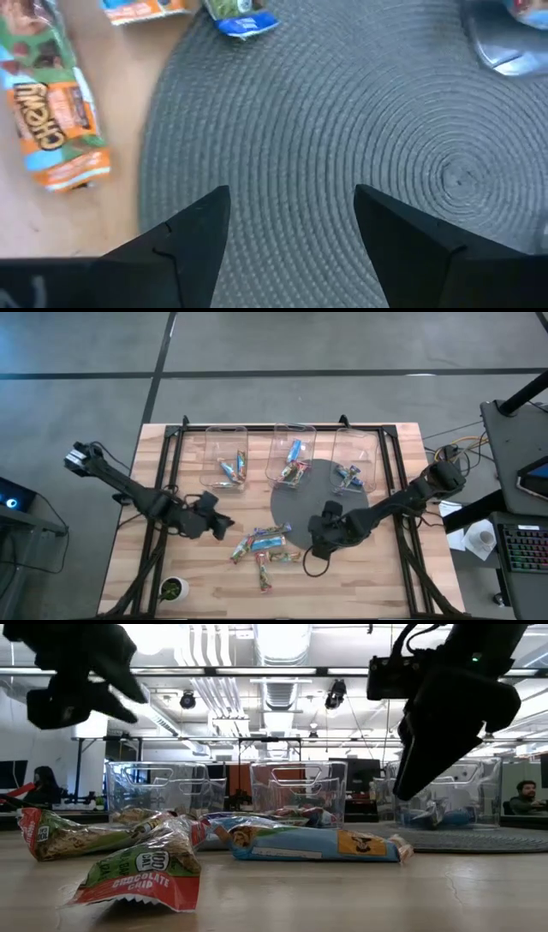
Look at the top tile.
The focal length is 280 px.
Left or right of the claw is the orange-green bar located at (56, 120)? left
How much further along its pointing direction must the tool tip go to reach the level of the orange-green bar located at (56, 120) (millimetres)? approx. 30 millimetres
